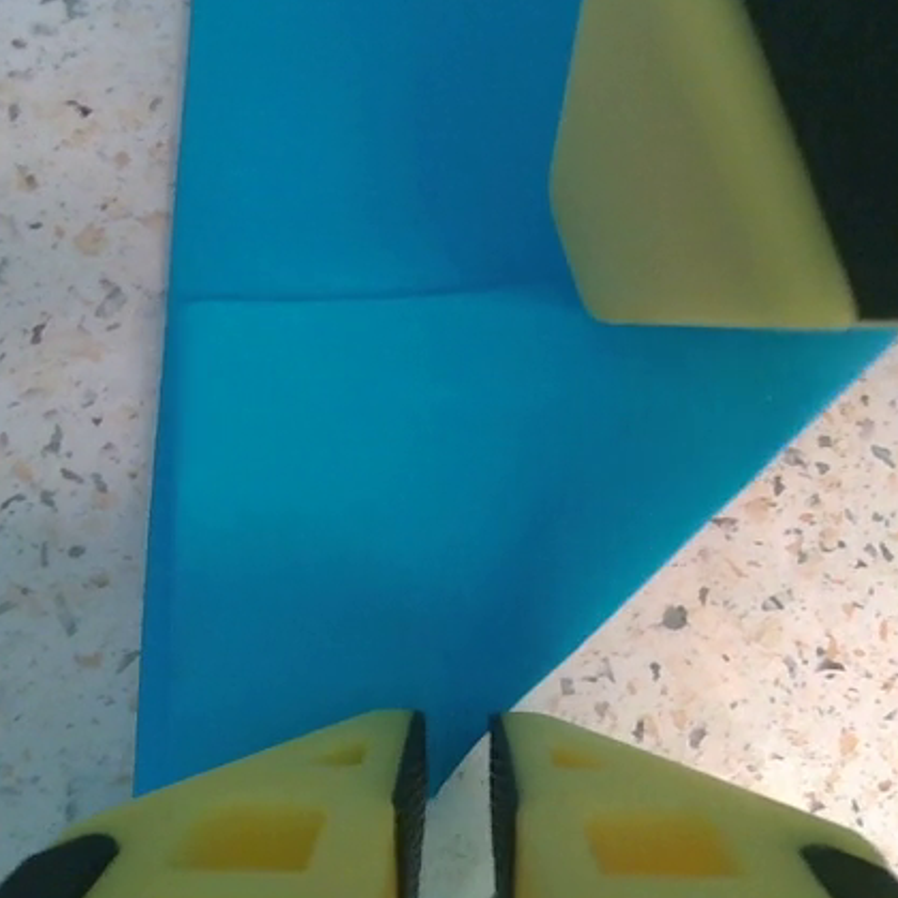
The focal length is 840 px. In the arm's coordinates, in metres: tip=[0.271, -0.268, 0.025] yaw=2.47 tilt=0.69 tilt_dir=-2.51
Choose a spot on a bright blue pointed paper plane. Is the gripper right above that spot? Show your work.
Bright blue pointed paper plane: at (426, 469)
Spot straight below the gripper: (435, 732)
Offset right in the picture ≈ -0.003 m
Offset up in the picture ≈ 0.034 m
Picture right, in the arm's axes = (cos(yaw), sin(yaw)) = (cos(2.47), sin(2.47)) = (-0.783, 0.622)
Picture up, in the arm's axes = (-sin(yaw), cos(yaw)) = (-0.622, -0.783)
Move = offset right × picture right + offset up × picture up = -0.003 × (-0.783, 0.622) + 0.034 × (-0.622, -0.783) = (-0.019, -0.028) m
New position = tip + move = (0.271, -0.268) + (-0.019, -0.028) = (0.252, -0.296) m
Distance to move = √((-0.019)² + (-0.028)²) = 0.034 m
Lined up (within 0.02 m)? 0.034 ≥ 0.02, so no
